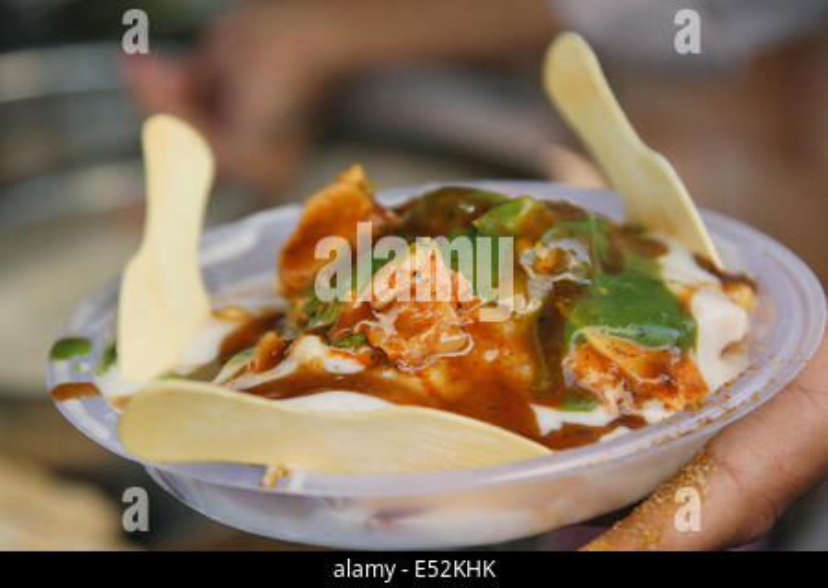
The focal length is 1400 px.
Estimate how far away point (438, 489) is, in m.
0.26
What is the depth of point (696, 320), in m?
0.30
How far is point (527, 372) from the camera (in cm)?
28.3
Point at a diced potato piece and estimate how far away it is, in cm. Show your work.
Position in the image: (635, 373)
Opposite edges: (567, 359), (707, 390)
Apparent size = √((707 − 567)² + (390 − 359)²) = 143 px
True size ≈ 2.9 cm
Distance from the camera = focal length × true size / apparent size = 1400 × 2.9 / 143 = 28.4 cm
